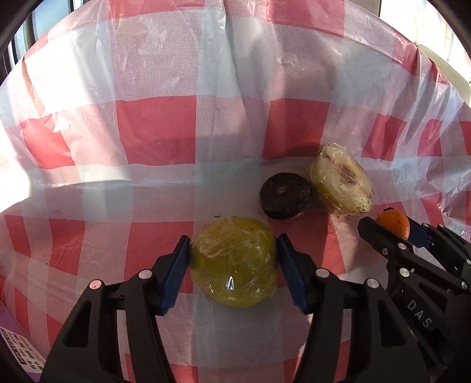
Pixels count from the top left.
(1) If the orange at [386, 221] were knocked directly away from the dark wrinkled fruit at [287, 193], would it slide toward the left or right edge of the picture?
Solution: right
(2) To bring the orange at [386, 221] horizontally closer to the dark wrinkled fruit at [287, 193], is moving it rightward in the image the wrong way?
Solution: yes
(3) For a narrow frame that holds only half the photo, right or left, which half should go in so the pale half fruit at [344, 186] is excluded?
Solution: left
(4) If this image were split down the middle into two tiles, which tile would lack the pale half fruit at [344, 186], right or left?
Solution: left
